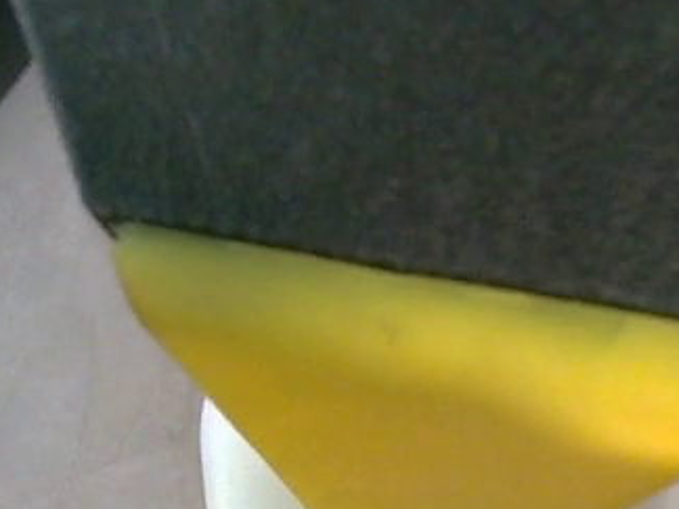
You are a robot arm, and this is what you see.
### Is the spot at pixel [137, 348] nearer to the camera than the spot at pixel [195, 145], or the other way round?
The spot at pixel [195, 145], it seems.

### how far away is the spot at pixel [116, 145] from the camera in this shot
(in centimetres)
3.9 centimetres, roughly.

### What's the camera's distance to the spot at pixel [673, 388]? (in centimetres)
Looks like 3.5 centimetres.

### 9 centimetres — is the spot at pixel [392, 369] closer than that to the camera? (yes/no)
yes

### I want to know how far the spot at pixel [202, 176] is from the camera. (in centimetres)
3.9 centimetres.

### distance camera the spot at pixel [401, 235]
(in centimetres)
3.7 centimetres from the camera.

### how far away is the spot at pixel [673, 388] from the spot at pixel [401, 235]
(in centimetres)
I get 1.4 centimetres.

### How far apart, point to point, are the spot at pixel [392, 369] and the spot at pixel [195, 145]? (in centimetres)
They're about 1.3 centimetres apart.

